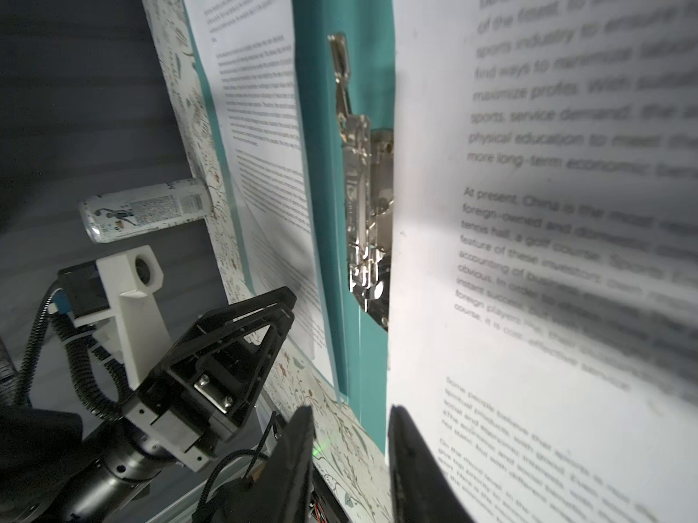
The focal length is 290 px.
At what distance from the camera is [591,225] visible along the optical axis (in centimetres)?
7.6

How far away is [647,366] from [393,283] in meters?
0.092

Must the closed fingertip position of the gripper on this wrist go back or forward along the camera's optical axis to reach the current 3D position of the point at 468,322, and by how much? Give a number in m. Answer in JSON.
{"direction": "forward", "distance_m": 0.023}

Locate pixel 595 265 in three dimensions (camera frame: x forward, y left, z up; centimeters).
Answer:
(7.8, -6.6, -0.1)

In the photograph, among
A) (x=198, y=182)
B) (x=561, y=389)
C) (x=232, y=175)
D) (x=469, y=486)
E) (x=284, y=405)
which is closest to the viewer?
(x=561, y=389)

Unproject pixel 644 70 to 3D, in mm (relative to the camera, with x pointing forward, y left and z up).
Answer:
(60, -62, 38)

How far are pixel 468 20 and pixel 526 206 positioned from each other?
5.4 cm

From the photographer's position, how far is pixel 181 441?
0.615 feet

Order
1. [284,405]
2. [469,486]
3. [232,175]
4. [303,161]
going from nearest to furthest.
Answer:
[469,486], [303,161], [232,175], [284,405]

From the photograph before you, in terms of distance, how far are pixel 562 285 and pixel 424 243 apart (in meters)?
0.051

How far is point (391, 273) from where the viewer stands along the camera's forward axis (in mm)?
146

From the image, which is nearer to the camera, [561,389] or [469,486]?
[561,389]

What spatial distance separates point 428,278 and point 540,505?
0.309 ft

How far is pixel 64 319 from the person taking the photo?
0.202 metres

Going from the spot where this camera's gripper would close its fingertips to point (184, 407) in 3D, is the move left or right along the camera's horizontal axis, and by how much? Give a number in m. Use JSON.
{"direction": "left", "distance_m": 0.108}

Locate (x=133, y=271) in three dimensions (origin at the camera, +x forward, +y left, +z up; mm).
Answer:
(200, 145, -6)

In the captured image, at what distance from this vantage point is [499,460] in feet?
0.421

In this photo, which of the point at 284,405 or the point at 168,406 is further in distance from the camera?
the point at 284,405

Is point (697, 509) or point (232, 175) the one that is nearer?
point (697, 509)

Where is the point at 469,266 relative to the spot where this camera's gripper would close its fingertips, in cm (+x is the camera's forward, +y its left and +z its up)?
(1.4, -4.5, 4.7)

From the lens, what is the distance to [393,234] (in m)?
0.137

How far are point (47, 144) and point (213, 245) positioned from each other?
25.3cm

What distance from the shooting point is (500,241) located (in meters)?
0.097

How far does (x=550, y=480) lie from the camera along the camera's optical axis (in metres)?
0.111

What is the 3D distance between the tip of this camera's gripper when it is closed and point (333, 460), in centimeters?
29.1

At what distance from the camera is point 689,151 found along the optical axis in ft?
0.194

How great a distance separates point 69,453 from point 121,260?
0.121m
